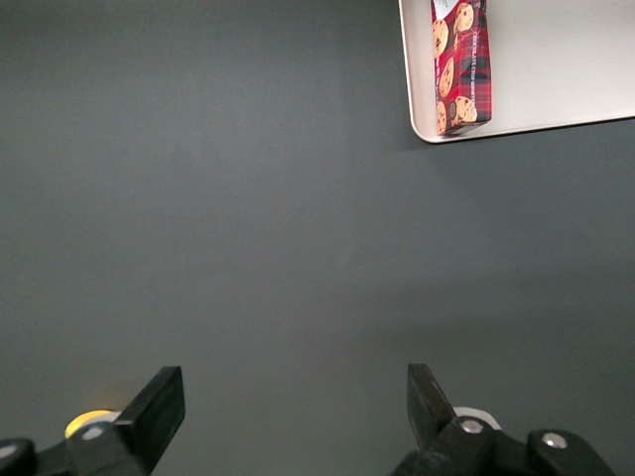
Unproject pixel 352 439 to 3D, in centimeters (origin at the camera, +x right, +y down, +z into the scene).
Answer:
(5.1, 30.8, 59.9)

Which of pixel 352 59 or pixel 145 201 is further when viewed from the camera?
pixel 145 201

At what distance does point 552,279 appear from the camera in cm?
55.8

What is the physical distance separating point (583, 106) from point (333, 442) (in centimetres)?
61.1

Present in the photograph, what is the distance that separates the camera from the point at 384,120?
538mm

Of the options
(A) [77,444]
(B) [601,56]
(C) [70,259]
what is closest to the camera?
(A) [77,444]

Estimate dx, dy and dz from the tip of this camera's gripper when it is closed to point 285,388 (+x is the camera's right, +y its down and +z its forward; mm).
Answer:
(-42, 172, 430)

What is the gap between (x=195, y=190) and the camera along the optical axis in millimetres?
558

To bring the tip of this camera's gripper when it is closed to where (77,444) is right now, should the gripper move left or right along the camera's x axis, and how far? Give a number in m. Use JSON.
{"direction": "left", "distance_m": 0.050}

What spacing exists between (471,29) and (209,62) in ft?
1.119

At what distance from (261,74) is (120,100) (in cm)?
20.5

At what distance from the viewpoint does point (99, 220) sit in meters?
0.568

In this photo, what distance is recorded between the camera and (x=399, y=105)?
0.535 m

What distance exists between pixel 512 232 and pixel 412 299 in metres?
0.173

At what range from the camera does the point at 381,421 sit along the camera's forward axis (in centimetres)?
59.4

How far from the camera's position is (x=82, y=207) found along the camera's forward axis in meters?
0.567

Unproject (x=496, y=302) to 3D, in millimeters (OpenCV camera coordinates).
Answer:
(260, 88, 565)

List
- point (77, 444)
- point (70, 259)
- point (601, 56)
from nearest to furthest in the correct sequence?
point (77, 444) → point (601, 56) → point (70, 259)

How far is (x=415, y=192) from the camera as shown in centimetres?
55.0

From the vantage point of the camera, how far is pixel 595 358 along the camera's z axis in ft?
1.874

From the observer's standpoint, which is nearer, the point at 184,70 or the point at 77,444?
the point at 77,444

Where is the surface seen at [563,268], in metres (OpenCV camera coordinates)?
(0.353, 0.036, 0.556)

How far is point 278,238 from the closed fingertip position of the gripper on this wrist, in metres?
0.408

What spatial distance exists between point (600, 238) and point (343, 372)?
0.422 m

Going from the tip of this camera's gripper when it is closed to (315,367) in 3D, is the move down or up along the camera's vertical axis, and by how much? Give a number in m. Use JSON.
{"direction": "down", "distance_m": 0.138}

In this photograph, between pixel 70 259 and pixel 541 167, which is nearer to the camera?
pixel 541 167

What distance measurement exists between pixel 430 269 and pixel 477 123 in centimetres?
21.1
